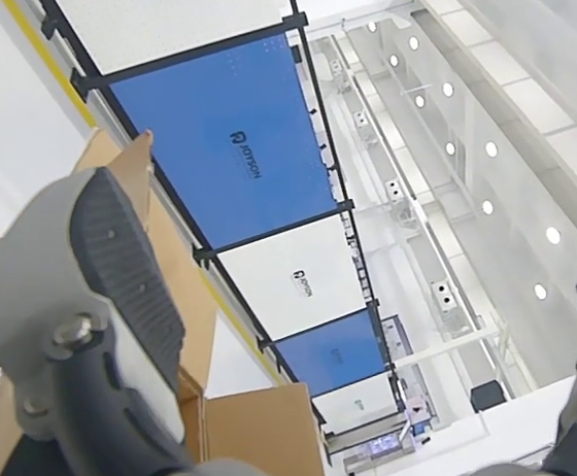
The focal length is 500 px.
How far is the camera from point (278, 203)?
346.9 cm

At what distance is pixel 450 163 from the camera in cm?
724.7

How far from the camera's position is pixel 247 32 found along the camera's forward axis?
2.510 meters

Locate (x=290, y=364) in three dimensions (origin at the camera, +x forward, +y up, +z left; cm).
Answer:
(498.7, -122.1, -3.2)

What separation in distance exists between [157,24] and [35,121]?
2.509ft

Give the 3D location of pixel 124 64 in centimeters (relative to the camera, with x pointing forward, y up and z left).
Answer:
(255.1, 88.7, 83.8)

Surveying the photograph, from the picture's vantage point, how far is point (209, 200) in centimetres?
334.3

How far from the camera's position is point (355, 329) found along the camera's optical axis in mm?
4774

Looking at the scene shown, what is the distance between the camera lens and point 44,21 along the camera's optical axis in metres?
2.334

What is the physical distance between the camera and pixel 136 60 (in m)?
2.543

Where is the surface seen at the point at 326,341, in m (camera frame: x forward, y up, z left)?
(4.827, -0.984, -0.373)

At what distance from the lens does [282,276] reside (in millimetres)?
4030

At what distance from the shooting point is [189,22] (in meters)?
2.429
